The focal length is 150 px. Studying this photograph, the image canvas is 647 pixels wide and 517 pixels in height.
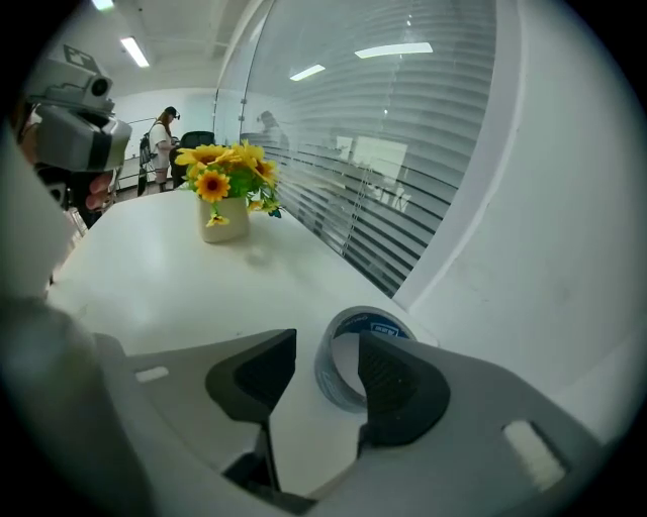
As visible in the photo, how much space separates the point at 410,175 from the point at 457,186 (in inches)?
2.70

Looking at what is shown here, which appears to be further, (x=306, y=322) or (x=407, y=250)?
(x=407, y=250)

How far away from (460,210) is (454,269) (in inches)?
2.59

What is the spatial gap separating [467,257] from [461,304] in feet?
0.186

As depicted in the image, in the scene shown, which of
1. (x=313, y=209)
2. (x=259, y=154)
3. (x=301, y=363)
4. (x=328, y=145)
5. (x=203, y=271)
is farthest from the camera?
(x=313, y=209)

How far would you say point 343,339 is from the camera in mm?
154

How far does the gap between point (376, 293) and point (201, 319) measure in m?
0.245

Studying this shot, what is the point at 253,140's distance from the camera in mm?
620

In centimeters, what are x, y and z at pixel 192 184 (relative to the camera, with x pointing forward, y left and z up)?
(16.9, 19.3, 10.4)

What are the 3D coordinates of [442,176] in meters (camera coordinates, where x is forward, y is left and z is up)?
(0.157, -0.152, 0.104)

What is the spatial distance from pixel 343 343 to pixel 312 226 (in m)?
0.319

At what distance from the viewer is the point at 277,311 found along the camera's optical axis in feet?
0.569

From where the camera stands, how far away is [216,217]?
18.2cm

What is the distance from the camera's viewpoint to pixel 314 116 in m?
0.297

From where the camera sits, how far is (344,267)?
0.280 meters

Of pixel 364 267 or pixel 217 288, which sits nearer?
pixel 217 288

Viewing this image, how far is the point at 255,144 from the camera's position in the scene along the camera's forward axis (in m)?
0.611

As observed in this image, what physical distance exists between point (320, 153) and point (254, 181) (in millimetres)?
178

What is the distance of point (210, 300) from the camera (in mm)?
156

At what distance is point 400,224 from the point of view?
22.6 cm

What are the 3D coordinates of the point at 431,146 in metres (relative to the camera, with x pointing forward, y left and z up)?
(0.155, -0.142, 0.147)

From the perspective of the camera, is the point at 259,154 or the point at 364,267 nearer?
the point at 259,154

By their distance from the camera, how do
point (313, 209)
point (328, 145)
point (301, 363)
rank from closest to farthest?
1. point (301, 363)
2. point (328, 145)
3. point (313, 209)
